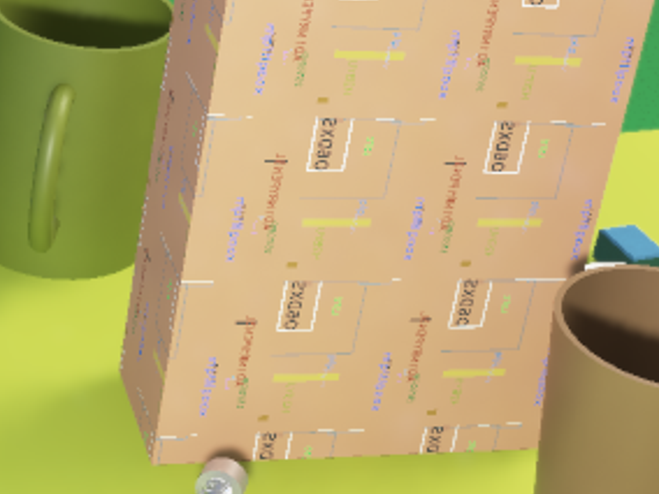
From where the picture was taken, the block at (627, 247) is about 109.1 centimeters away.
Pixel (131, 207) is at a depth of 101.3 centimeters.
Taking depth into account, pixel (131, 207) and the block at (627, 247) are 24.6 centimeters apart.
Pixel (488, 135) sits 86.6 centimeters from the camera.
The distance between the lens and the box at (374, 170) is 86.1 centimeters.
The estimated depth of the cup at (641, 437) from the camera is 82.3 centimeters.
